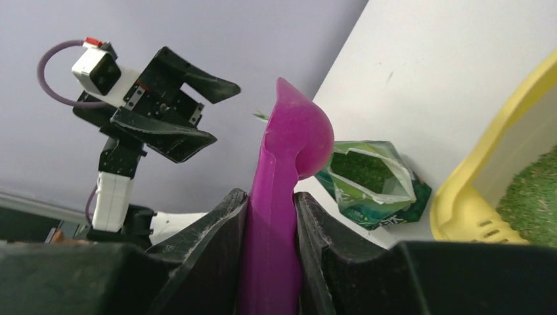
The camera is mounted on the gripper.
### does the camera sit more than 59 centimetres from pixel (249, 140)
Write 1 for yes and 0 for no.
1

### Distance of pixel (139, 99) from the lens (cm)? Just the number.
37.2

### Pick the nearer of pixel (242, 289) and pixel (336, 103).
pixel (242, 289)

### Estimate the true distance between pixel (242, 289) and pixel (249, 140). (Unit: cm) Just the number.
84.0

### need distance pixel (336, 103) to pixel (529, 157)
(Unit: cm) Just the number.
48.3

